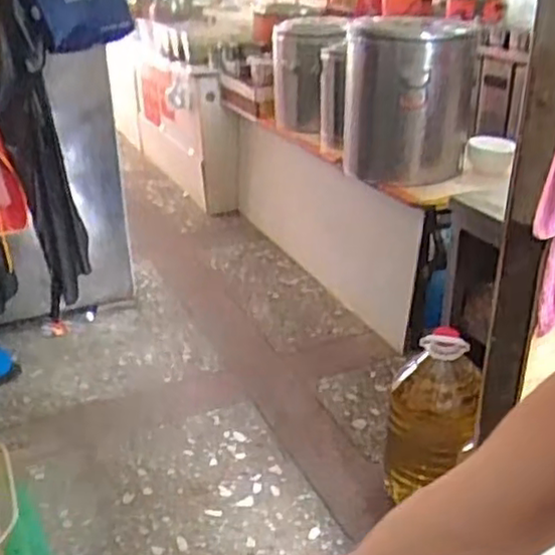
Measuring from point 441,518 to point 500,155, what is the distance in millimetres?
2316

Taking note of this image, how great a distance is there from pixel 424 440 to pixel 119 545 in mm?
846

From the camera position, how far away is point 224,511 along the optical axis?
192.8cm

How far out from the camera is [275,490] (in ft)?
6.56

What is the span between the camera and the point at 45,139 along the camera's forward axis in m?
2.73

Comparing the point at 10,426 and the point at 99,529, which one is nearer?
the point at 99,529

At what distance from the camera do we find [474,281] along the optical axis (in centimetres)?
200.2

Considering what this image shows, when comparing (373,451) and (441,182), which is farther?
(441,182)

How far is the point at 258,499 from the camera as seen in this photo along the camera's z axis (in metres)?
1.96

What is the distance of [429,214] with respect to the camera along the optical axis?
2.44 m

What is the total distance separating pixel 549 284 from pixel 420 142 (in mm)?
1605

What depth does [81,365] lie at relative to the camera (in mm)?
2704

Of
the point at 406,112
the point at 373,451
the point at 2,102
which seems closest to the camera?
the point at 373,451

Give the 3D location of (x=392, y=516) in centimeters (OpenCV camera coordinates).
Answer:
(6.1, 12.6, 36.4)

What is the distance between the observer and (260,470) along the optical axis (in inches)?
81.47

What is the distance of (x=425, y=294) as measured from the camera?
2.61 metres

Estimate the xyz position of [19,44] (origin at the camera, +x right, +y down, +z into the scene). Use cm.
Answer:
(-94.5, -85.2, 270.8)

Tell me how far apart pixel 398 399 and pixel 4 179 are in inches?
70.58

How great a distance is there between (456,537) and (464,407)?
152.6 centimetres

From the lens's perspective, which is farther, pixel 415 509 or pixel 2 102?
pixel 2 102

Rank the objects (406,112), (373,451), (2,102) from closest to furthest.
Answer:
(373,451) < (406,112) < (2,102)

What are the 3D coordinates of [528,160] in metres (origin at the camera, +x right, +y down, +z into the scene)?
(0.325, -0.151, 0.913)

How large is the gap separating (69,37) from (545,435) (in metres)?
2.67
